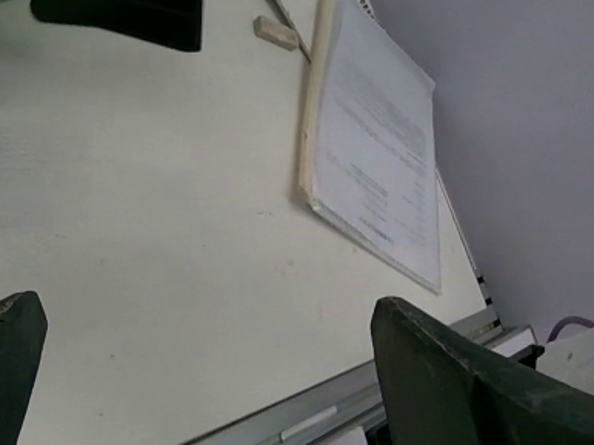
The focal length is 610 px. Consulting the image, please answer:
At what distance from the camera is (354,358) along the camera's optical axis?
566mm

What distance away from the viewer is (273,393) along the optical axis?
0.48 meters

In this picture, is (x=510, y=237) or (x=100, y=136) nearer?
(x=100, y=136)

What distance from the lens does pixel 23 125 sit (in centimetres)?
39.6

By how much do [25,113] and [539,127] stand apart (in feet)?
2.08

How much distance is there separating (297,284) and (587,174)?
0.44 m

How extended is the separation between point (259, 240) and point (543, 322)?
1.572 ft

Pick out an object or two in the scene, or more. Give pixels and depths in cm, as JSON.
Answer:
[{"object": "small white block", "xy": [274, 30], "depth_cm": 64.4}]

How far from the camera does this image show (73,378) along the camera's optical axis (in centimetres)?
36.1

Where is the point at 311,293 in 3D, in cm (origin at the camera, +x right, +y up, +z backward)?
(1.2, -6.4, -55.1)

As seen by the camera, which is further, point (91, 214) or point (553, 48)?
point (553, 48)

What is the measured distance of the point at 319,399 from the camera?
0.52 m

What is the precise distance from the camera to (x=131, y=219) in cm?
43.4

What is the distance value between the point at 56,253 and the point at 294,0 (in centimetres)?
43.1

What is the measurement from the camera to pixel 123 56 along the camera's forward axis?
484 mm

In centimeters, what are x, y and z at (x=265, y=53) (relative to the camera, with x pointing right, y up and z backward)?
(-3.3, 17.4, -62.8)

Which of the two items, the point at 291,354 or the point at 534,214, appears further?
the point at 534,214

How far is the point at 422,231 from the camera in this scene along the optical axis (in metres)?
0.73
